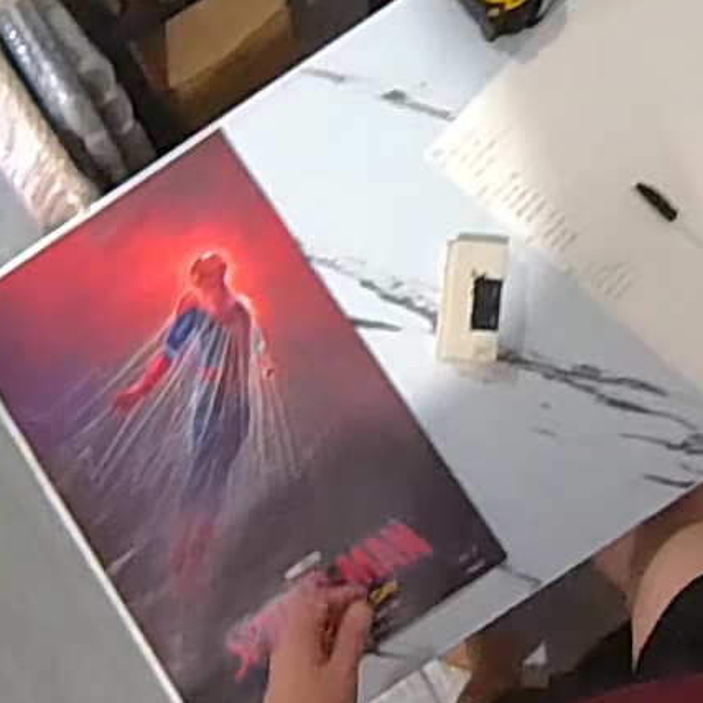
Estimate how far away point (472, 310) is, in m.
0.783
